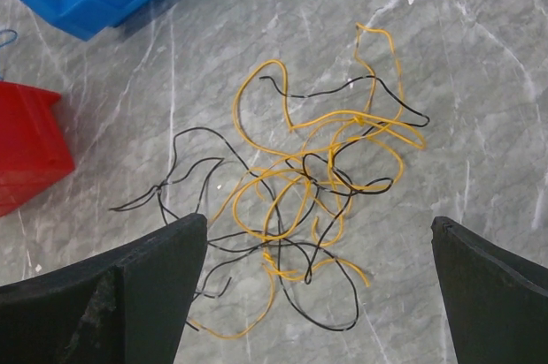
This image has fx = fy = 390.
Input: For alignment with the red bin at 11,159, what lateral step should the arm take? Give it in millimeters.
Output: Probably 243 mm left.
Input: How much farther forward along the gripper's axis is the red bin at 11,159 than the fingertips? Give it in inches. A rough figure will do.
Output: That'd be 5 in.
